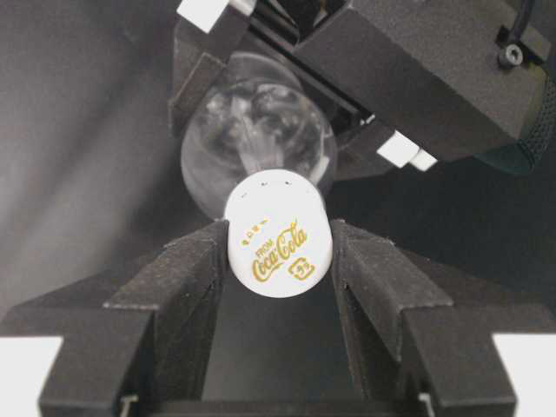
Quick one: the spot at column 54, row 341 nearer the lens than the spot at column 148, row 91? True or false?
Answer:
true
Which of these is closer to the viewer: the spot at column 398, row 328 or the white cap seen at column 279, row 244?
Answer:
spot at column 398, row 328
Along the viewing direction, how far away is the spot at column 375, row 370 (cm)? Leave out the unit.
Answer:
11.8
What's the depth of the spot at column 31, row 354 in this frame (cm)? Leave out the unit.
Answer:
7.8
So how far is the white cap seen at column 279, row 244 from the spot at column 515, row 109 (cm)? Leave out the unit.
Answer:
7.2
Along the viewing direction, how far away is the spot at column 174, row 109 (cm)? Leave out the unit.
Answer:
26.9
